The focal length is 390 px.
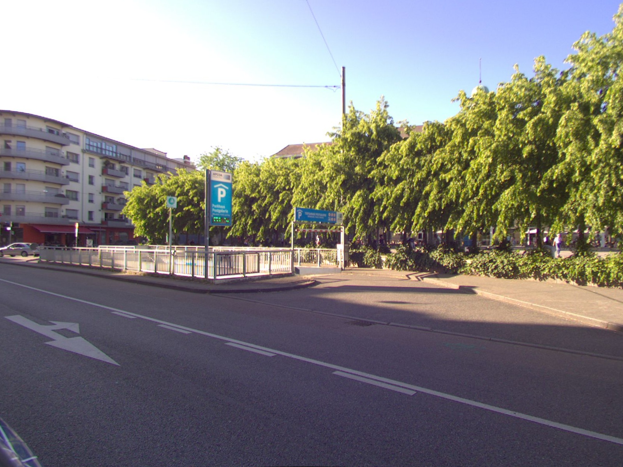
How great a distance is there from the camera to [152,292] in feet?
40.5

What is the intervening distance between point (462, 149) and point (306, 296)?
8787 millimetres

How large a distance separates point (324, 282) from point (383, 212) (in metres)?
5.88

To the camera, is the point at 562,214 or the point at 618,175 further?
the point at 562,214

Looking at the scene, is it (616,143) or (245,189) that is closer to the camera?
(616,143)

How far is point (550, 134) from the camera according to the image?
39.9 ft

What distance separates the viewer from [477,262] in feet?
50.0

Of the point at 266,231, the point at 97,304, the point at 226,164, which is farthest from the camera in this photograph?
the point at 226,164

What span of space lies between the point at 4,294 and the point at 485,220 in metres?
16.1

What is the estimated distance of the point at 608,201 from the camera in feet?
37.1

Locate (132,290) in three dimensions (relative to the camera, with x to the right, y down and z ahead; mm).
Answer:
(-5761, 1793, 12401)

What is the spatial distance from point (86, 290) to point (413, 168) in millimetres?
13383

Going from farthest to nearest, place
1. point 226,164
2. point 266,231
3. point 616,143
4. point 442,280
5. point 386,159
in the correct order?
point 226,164 > point 266,231 > point 386,159 > point 442,280 > point 616,143

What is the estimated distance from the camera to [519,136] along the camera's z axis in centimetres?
1328

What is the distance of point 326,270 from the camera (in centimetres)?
1999

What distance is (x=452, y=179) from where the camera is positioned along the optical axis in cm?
1588

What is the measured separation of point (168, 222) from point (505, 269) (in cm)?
2795

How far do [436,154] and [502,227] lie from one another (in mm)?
3791

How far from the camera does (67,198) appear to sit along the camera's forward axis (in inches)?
2205

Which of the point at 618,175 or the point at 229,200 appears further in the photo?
the point at 229,200

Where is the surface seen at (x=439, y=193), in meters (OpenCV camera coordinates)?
(5.28, -1.60, 16.10)

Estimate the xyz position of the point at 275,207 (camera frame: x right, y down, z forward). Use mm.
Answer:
(-2509, -1772, 26924)

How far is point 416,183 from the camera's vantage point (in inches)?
652
